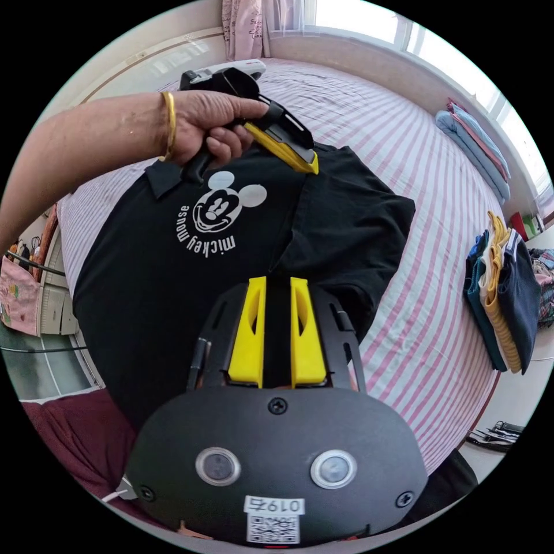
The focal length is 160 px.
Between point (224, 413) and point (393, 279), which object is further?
point (393, 279)

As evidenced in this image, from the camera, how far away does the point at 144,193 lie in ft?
0.691

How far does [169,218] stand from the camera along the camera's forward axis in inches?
7.67

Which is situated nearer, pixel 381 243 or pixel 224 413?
pixel 224 413

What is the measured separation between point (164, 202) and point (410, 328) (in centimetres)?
40.0

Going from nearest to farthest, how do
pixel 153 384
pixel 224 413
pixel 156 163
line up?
pixel 224 413 → pixel 153 384 → pixel 156 163

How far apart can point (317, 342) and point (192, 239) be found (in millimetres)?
190

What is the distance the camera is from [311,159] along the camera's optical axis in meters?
0.158

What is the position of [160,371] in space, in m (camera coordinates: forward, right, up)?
(0.157, -0.156, -0.122)

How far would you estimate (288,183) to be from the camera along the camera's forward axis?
0.201 m

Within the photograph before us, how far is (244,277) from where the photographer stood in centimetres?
17.6

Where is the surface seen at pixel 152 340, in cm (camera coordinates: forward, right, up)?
(16.5, -16.7, -8.1)

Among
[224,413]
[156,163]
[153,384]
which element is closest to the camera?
[224,413]

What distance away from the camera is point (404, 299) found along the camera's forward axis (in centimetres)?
16.8

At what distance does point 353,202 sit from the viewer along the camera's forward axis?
193 millimetres

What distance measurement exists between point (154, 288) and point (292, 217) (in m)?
0.202

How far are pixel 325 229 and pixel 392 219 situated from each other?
0.337ft

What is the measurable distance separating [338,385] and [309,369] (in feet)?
0.045

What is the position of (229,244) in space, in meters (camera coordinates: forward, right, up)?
(0.184, -0.058, 0.041)

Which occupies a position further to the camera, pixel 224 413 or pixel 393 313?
pixel 393 313

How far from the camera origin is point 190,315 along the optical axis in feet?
0.559

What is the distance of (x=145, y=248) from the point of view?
0.189 m

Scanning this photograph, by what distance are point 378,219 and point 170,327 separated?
0.303m
